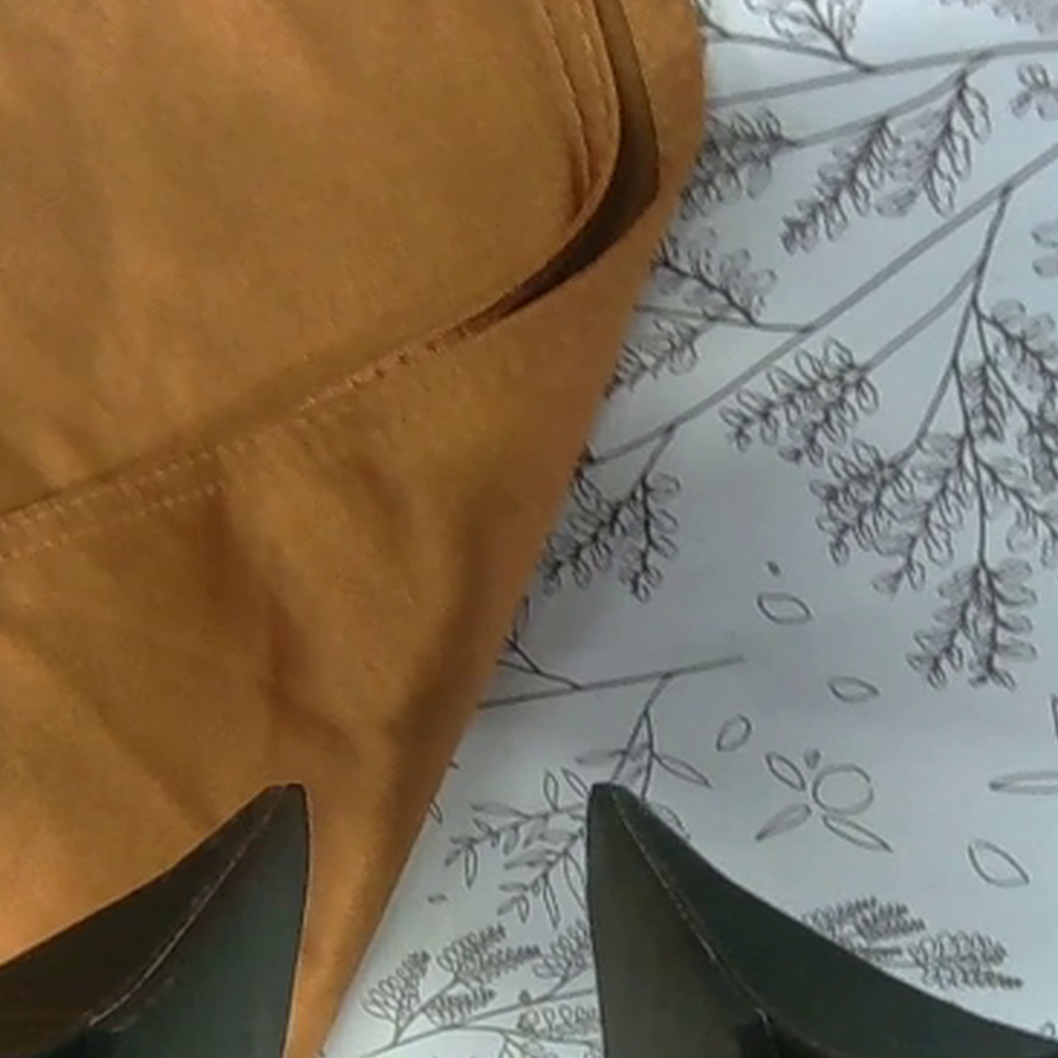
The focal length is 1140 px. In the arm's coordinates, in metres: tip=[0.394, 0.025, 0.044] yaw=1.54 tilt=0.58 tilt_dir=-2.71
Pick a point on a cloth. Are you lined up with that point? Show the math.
Cloth: pixel (70, 371)
Going straight down, the gripper lands at: (503, 720)
Offset right in the image ≈ -0.068 m
Offset up in the image ≈ 0.052 m
Image right, in the arm's axes = (cos(yaw), sin(yaw)) = (cos(1.54), sin(1.54)) = (0.031, 1.000)
Image up, in the arm's axes = (-sin(yaw), cos(yaw)) = (-1.000, 0.031)
Move = offset right * image right + offset up * image up = -0.068 * (0.031, 1.000) + 0.052 * (-1.000, 0.031) = (-0.054, -0.066) m
New position = tip + move = (0.394, 0.025) + (-0.054, -0.066) = (0.340, -0.041) m
Distance to move = sqrt((-0.054)^2 + (-0.066)^2) = 0.085 m
Lined up (within 0.02 m)? 0.085 >= 0.02, so no
